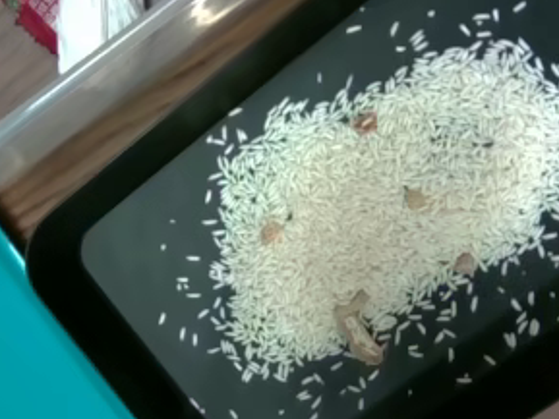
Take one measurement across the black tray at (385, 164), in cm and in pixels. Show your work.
True size ~ 19.5 cm
Edge pixels: (281, 23), (557, 398)
Size in the image = sqrt((557 - 281)**2 + (398 - 23)**2) = 466 px
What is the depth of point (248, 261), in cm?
29.6
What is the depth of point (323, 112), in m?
0.284
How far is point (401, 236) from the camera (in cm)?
28.4
